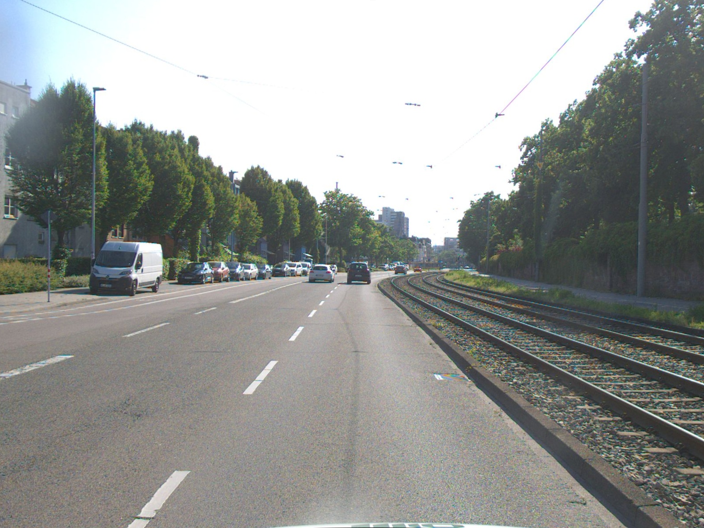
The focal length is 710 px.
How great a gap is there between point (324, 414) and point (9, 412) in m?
3.27

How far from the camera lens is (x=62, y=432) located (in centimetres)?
656

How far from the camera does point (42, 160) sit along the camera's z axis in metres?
36.8

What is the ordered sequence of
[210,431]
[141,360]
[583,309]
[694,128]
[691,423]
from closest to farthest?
1. [210,431]
2. [691,423]
3. [141,360]
4. [583,309]
5. [694,128]

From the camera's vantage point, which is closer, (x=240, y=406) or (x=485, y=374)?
(x=240, y=406)

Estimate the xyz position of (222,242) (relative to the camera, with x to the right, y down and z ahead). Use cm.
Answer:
(-1290, -207, 7144)

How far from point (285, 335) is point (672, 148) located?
28139 mm

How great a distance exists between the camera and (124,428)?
21.9ft

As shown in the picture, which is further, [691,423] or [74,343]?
[74,343]

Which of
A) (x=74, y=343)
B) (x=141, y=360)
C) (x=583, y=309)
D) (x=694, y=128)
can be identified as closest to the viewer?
(x=141, y=360)

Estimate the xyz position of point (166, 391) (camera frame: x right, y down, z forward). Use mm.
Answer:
(-2252, 1476, 8705)

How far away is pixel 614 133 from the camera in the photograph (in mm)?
39516

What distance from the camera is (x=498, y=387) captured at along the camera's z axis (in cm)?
872

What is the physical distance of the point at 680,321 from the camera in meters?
18.1

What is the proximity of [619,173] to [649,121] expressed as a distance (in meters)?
7.46

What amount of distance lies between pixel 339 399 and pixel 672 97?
1308 inches

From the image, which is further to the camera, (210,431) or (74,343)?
(74,343)

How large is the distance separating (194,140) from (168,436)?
191 ft

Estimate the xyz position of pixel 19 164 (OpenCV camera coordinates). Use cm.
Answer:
(-1713, -491, 3702)

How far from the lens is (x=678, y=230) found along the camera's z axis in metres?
28.4

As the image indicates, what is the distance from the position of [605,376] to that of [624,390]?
1.21 m

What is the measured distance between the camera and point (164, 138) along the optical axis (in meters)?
54.2

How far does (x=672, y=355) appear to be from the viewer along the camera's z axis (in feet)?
43.0
